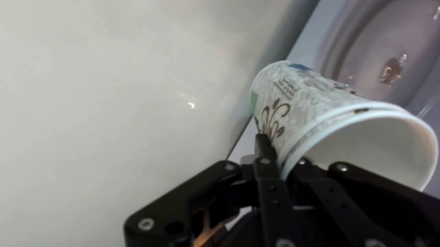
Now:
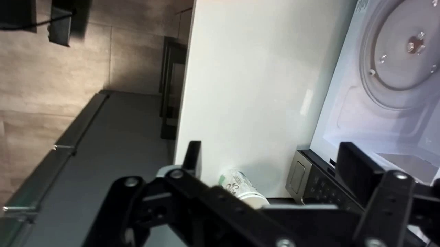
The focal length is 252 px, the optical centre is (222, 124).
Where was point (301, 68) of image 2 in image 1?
[221, 63]
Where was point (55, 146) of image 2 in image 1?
out of view
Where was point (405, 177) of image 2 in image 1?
on the gripper
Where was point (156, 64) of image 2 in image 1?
out of view
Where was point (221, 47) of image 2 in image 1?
out of view
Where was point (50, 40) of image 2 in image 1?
out of view
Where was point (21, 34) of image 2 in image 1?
out of view
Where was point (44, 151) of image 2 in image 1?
out of view
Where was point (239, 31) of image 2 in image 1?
out of view
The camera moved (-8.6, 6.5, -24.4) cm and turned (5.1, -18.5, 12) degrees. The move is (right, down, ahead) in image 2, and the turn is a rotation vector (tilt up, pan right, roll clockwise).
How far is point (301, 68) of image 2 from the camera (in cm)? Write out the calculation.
Same point in image 1: (221, 63)
Lens distortion: small
Corrected for the turn = (221, 63) rotated by (-5.1, 18.5, -12) degrees = (293, 77)
Shift in y = 77 - 68 = 9 px, too small to triangulate
Depth by eye ≈ 51.7 cm
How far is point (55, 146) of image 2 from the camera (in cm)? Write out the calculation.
Same point in image 1: out of view, so can't triangulate
Depth by eye ≈ 70.3 cm
